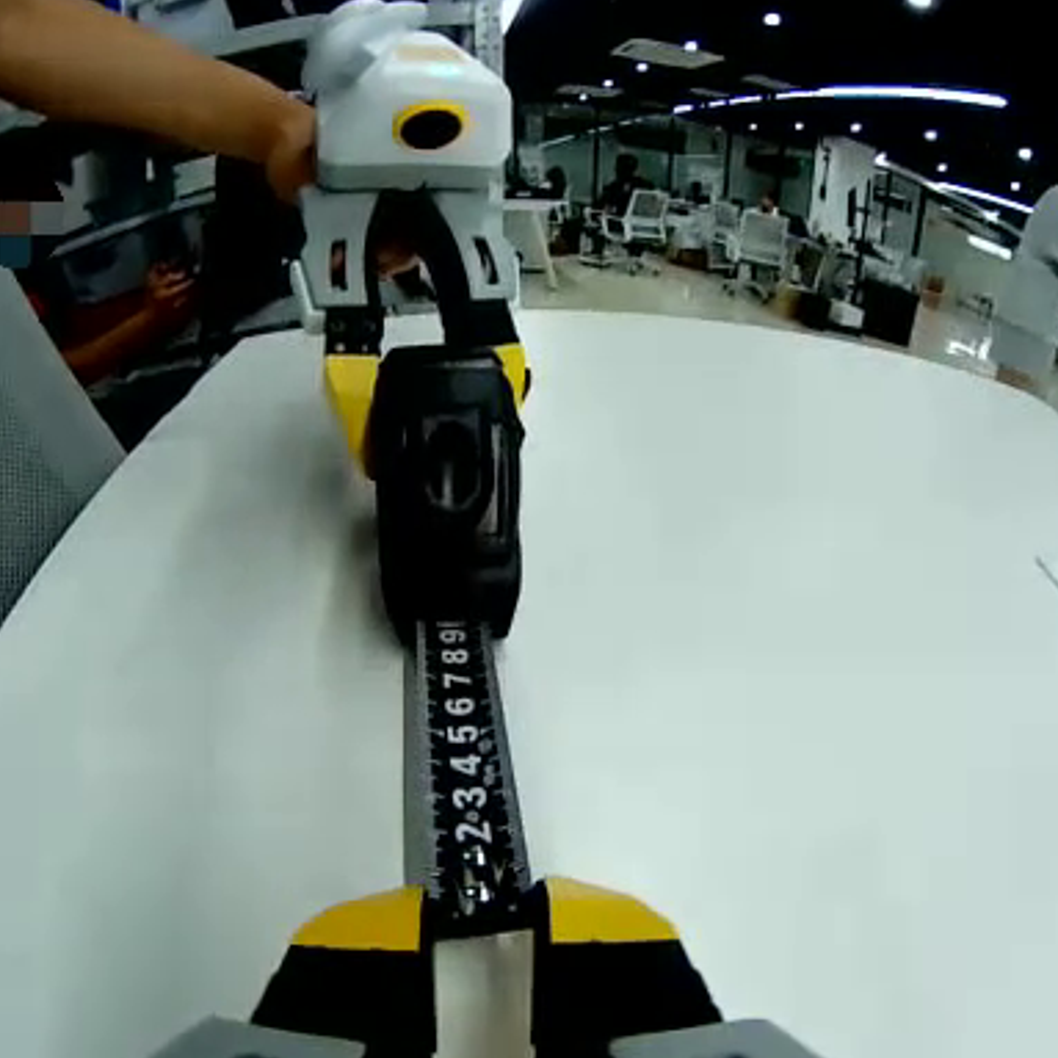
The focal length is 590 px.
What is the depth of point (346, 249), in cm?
20.7
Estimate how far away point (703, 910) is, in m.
0.132
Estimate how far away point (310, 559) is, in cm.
24.1
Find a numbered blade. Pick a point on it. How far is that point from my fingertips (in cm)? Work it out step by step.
Where the fingertips would meet: at (508, 878), depth ≈ 12.5 cm
Numbered blade: at (470, 866), depth ≈ 12.2 cm
Ahead = object depth - fingertip depth = 12.2 - 12.5 = -0.3 cm
Right of the fingertips ≈ -0.8 cm
Down from the fingertips ≈ -0.5 cm
Distance = sqrt(ahead^2 + right^2 + down^2) = sqrt((-0.3)^2 + (-0.8)^2 + (-0.5)^2) = 1.0 cm
